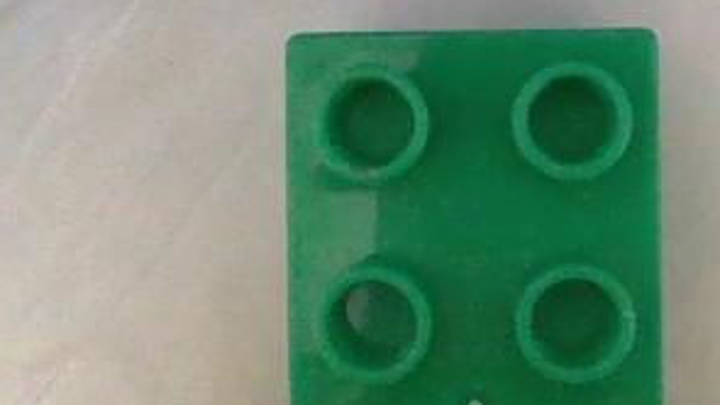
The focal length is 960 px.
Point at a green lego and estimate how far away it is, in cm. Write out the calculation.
Location: (477, 398)
Endpoints: (292, 363), (661, 360)
Size in the image = sqrt((661 - 292)^2 + (363 - 360)^2) = 369 px
Physical size: about 3.0 cm
Distance = focal length * physical size / size in the image = 960 * 3.0 / 369 = 7.8 cm
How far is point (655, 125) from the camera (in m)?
0.08
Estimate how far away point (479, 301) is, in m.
0.08
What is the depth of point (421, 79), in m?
0.08
